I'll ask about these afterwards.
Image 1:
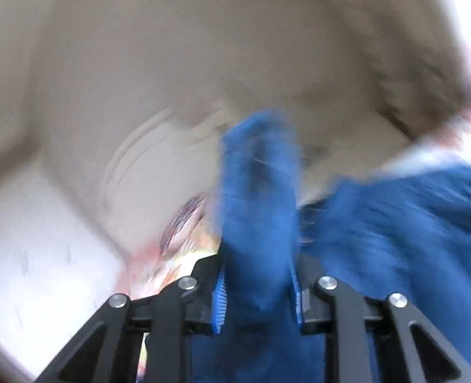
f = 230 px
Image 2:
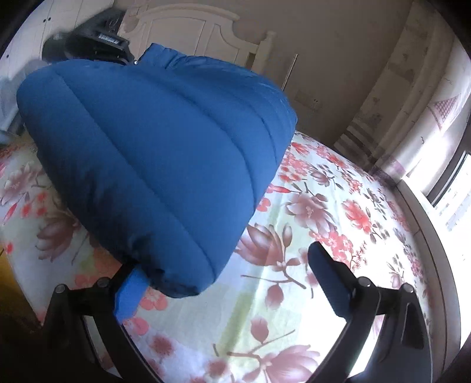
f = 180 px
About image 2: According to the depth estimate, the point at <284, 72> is 94 cm from the camera.
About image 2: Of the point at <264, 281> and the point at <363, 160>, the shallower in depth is the point at <264, 281>.
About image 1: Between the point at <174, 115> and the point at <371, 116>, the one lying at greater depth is the point at <174, 115>.
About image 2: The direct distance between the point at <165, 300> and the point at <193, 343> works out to 3 cm.
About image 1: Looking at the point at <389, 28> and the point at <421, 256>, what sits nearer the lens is the point at <421, 256>.
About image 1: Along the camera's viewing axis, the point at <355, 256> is 23 cm out.
